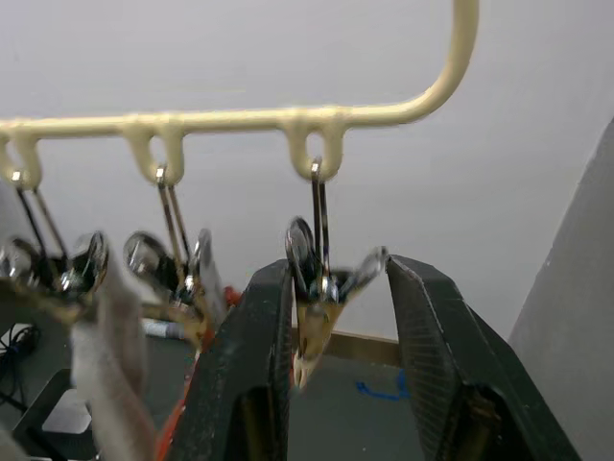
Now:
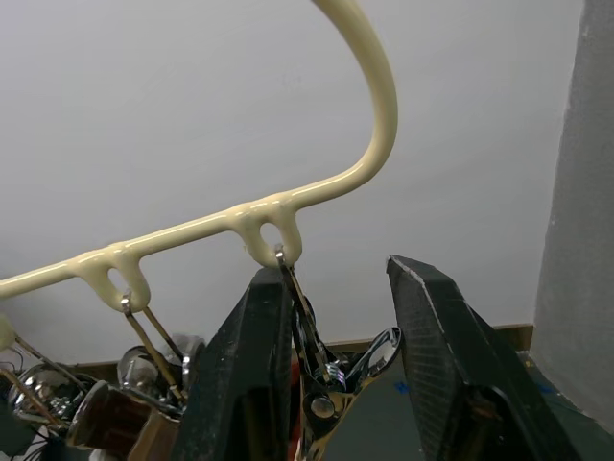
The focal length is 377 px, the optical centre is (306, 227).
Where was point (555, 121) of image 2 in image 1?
[578, 166]
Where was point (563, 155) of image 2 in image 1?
[576, 201]
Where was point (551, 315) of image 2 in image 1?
[520, 351]
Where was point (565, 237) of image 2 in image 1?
[555, 281]
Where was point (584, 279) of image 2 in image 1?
[562, 325]
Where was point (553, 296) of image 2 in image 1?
[527, 333]
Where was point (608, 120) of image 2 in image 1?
out of view
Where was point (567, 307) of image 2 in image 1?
[538, 347]
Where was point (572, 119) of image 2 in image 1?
[594, 168]
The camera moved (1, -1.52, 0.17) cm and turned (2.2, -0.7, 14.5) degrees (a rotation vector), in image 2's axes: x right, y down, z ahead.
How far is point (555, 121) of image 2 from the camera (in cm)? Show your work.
In image 1: (578, 166)
Lens distortion: small
Without the rotation = (578, 166) rotated by (-2.2, 0.7, -14.5) degrees = (560, 114)
Shift in y = 114 − 121 = -7 px, too small to triangulate
Depth by eye ≈ 75.5 cm
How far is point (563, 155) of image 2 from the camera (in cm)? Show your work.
In image 1: (576, 201)
Lens distortion: small
Without the rotation = (576, 201) rotated by (-2.2, 0.7, -14.5) degrees = (568, 148)
Shift in y = 148 − 155 = -7 px, too small to triangulate
Depth by eye ≈ 73.2 cm
